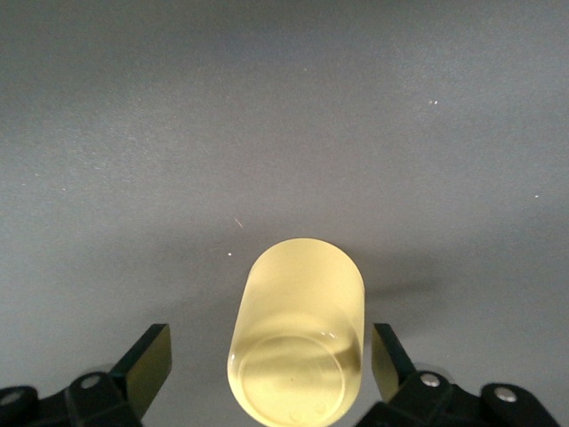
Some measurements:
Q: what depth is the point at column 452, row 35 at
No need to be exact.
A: 19 centimetres
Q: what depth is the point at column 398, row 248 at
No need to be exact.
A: 21 centimetres
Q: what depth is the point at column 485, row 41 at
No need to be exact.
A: 19 centimetres
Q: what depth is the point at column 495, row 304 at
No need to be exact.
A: 21 centimetres
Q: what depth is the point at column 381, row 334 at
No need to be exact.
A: 14 centimetres
